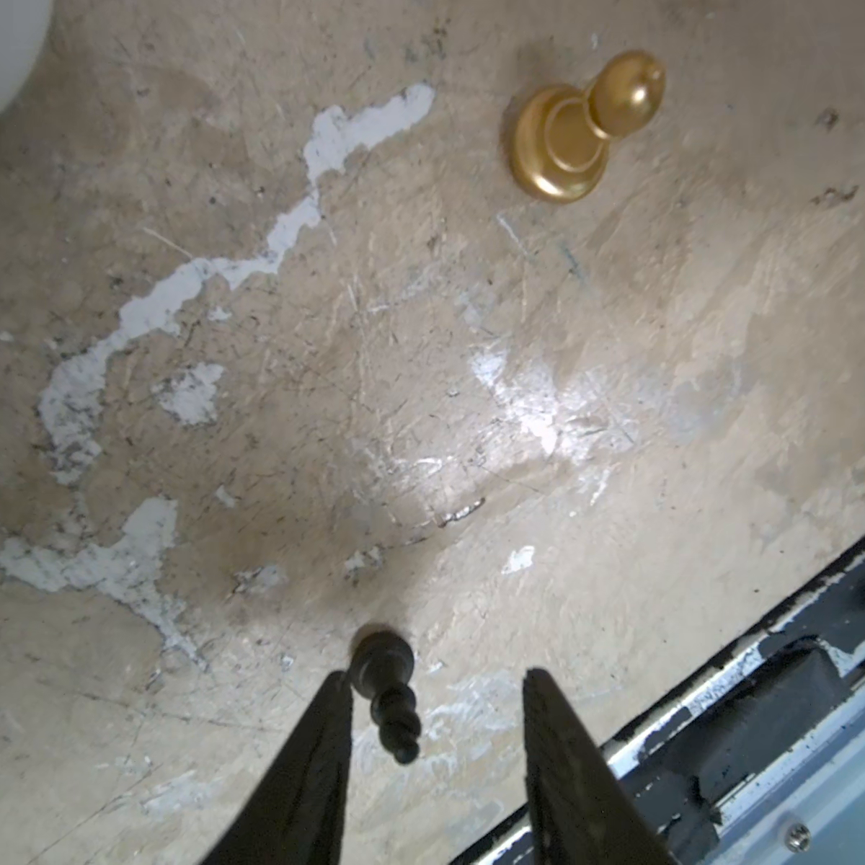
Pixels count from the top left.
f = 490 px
how much do i slide the jaws over and up or down so they're lined up on the gold pawn at column 574, row 131
Give it in cm. Count right and up as positive.
(3.0, 9.4)

What's the remaining forward stroke to the gold pawn at column 574, row 131 (cm)?
6.5

